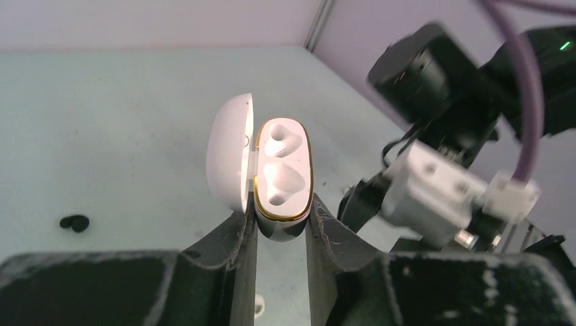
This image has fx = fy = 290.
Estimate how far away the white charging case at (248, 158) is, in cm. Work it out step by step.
Real span ≈ 4.4 cm
Endpoints: (210, 136), (312, 196)
Span in pixels = √((312 - 210)² + (196 - 136)²) = 118 px
Distance from the camera = focal length · real span / span in pixels = 290 · 4.4 / 118 = 10.8 cm
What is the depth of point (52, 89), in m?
0.449
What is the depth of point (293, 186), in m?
0.113
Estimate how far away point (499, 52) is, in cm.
24.5
